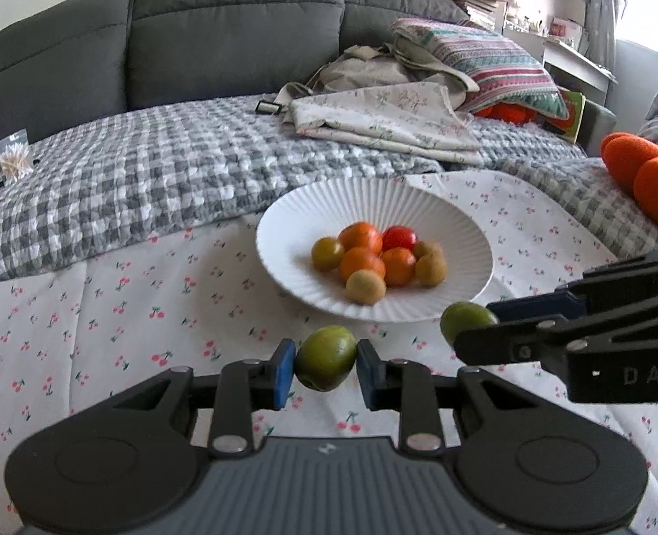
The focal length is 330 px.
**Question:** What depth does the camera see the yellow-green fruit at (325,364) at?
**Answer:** It's 0.136 m away.

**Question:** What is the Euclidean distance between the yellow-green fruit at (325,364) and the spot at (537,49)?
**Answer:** They're about 1.613 m apart.

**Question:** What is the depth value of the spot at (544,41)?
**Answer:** It's roughly 0.937 m from the lens.

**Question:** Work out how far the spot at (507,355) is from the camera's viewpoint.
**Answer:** I'd estimate 0.115 m.

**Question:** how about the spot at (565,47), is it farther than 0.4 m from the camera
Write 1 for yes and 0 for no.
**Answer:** 1

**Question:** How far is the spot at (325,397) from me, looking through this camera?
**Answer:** Roughly 0.210 m from the viewpoint.

